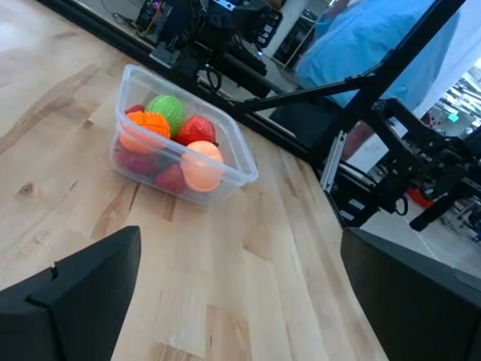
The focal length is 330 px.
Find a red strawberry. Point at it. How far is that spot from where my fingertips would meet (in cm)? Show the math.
Where the fingertips would meet: pixel (243, 240), depth ≈ 11.0 cm
Red strawberry: pixel (168, 181), depth ≈ 33.7 cm
Ahead = object depth - fingertip depth = 33.7 - 11.0 = 22.7 cm
Right of the fingertips ≈ -5.6 cm
Down from the fingertips ≈ -2.2 cm
Distance = sqrt(ahead^2 + right^2 + down^2) = sqrt(22.7^2 + (-5.6)^2 + (-2.2)^2) = 23.5 cm
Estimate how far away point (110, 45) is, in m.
0.570
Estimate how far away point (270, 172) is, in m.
0.519
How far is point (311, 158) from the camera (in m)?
0.758
